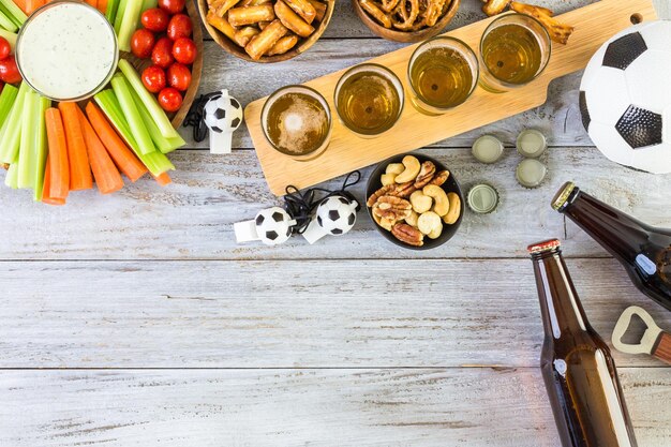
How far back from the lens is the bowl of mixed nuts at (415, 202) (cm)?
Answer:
81.6
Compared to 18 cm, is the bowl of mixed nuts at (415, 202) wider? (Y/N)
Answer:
N
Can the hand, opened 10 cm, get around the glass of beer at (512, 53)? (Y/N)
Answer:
Y
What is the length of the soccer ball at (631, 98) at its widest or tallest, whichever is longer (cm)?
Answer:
12.3
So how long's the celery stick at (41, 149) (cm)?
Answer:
9.9
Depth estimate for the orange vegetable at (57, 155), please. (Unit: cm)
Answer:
82.3
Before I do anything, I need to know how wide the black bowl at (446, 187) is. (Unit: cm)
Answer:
9.9
